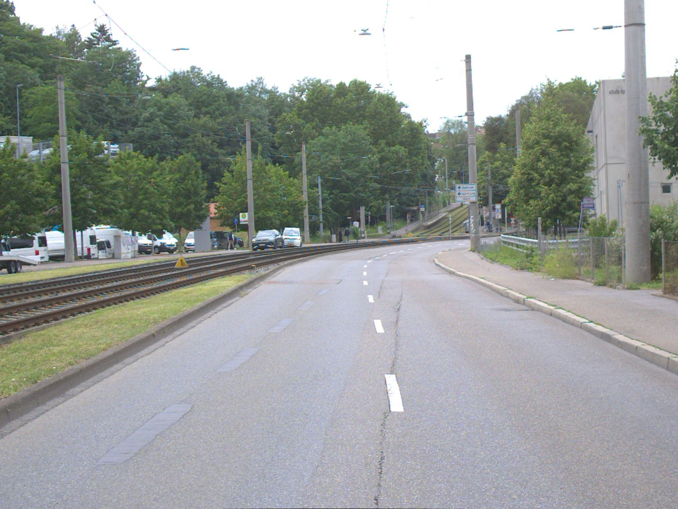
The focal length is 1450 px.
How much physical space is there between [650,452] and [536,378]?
4627mm

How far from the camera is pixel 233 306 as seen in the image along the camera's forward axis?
27.7 m

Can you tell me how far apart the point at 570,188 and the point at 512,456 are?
48.7 m

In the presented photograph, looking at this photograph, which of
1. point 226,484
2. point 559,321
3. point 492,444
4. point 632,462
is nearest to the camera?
point 226,484

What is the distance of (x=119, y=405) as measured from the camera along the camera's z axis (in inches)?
494

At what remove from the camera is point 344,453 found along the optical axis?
974cm

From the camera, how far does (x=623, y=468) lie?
933 cm

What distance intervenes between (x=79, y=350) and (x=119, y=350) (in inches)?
27.9

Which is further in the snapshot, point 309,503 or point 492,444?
point 492,444

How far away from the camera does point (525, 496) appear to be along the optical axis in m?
8.39

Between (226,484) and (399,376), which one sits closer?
(226,484)

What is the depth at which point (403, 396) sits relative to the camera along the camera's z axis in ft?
42.9

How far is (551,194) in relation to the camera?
5862 centimetres

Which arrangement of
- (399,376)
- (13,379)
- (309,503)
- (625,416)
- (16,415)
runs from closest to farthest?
(309,503), (16,415), (625,416), (13,379), (399,376)

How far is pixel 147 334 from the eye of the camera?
1907cm

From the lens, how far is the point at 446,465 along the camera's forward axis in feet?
31.3

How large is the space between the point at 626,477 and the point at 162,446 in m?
3.22

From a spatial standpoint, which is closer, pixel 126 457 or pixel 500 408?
pixel 126 457

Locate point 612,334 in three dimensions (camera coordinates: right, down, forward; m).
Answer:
(3.79, 1.10, 20.14)

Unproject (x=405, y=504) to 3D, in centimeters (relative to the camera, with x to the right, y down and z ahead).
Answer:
(37, 137, 800)

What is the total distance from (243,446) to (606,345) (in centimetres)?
954

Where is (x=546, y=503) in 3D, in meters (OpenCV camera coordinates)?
(1.17, 1.39, 8.17)

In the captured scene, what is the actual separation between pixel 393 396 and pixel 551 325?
9.45m
